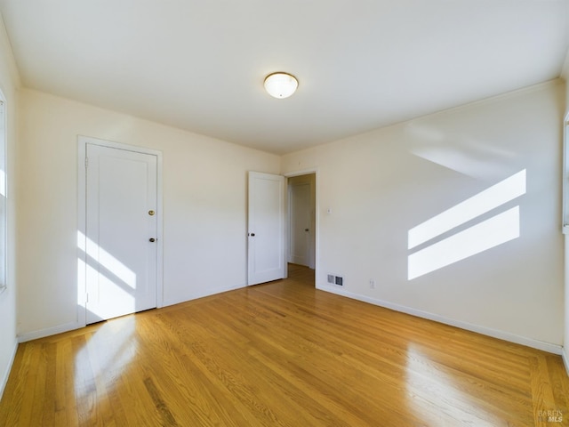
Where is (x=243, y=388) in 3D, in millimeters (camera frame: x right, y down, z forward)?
(-304, 1284, 1758)

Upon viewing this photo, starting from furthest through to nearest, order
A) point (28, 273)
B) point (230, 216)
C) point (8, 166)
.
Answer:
1. point (230, 216)
2. point (28, 273)
3. point (8, 166)

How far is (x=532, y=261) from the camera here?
2.32m

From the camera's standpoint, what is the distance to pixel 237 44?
1768 mm

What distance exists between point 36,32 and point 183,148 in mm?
1907

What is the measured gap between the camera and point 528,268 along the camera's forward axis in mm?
2340

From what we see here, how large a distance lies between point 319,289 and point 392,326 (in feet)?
4.94

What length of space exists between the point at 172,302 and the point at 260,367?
1.98 m

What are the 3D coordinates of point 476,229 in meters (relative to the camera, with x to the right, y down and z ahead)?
(2.09, 0.17, 2.60)

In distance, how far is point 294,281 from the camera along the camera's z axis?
15.4 ft

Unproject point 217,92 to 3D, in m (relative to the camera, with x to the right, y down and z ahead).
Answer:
(-0.69, -1.23, 2.45)

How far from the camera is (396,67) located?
2027 mm

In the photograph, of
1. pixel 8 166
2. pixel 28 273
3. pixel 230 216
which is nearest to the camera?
pixel 8 166

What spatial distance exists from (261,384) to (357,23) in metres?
2.63

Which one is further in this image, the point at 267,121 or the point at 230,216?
the point at 230,216

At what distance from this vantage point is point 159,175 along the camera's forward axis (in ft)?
10.7

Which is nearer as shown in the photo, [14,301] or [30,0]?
[30,0]

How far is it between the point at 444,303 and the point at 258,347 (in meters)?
2.22

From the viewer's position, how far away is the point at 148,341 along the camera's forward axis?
2.40 meters

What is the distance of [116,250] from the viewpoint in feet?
9.56

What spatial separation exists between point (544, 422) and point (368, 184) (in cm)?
271

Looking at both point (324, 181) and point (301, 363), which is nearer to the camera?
point (301, 363)

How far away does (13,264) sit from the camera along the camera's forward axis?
2145 mm
